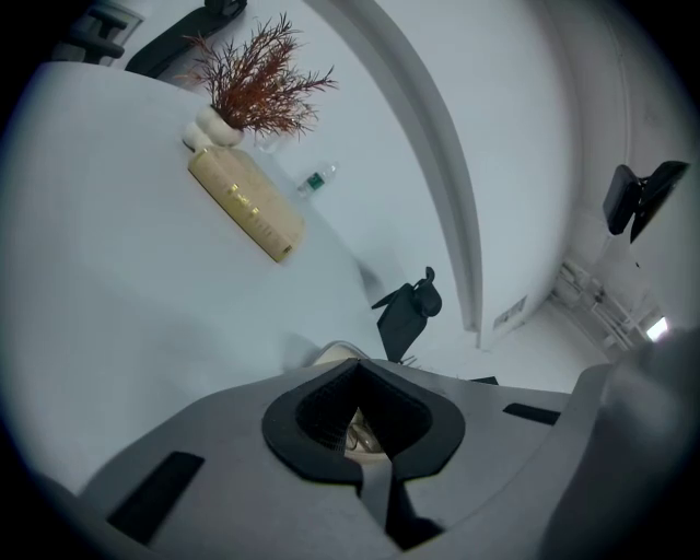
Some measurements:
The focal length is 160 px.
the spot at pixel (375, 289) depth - 114.1 cm
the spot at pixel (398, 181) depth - 74.1 cm
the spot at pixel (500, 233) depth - 85.0 cm
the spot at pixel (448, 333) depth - 176.6 cm
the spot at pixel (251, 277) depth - 19.8 cm
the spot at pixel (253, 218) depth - 21.9 cm
